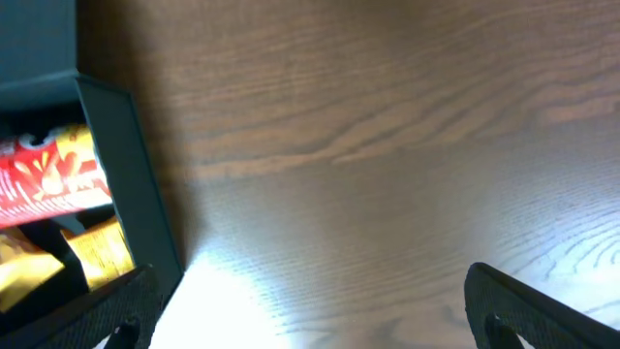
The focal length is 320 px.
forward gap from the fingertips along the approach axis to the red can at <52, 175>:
125 millimetres
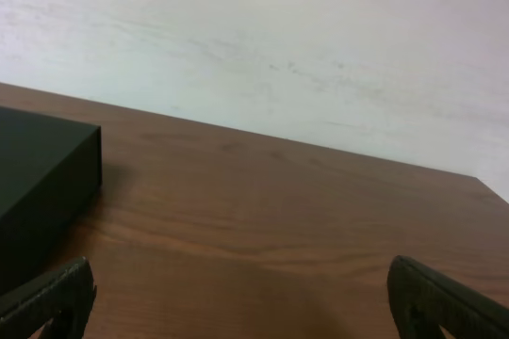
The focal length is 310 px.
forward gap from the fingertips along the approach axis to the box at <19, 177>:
141 millimetres
